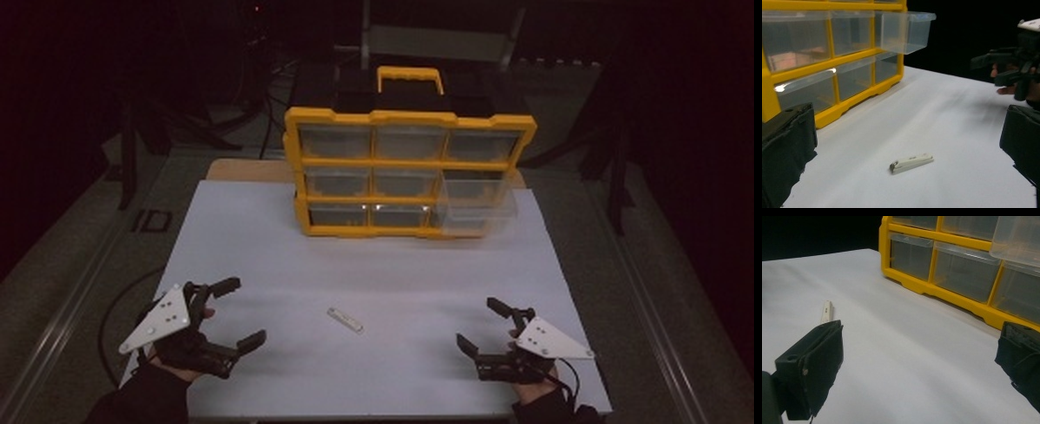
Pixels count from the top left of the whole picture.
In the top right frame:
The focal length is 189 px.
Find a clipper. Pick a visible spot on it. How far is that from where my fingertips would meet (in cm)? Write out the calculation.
Where the fingertips would meet: at (906, 116), depth ~ 11.4 cm
Clipper: at (911, 163), depth ~ 27.7 cm
Ahead = object depth - fingertip depth = 27.7 - 11.4 = 16.3 cm
Right of the fingertips ~ 2.2 cm
Down from the fingertips ~ 8.0 cm
Distance = sqrt(ahead**2 + right**2 + down**2) = sqrt(16.3**2 + 2.2**2 + 8.0**2) = 18.3 cm
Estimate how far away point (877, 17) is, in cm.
41.1
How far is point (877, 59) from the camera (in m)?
0.452
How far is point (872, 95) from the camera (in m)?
0.496
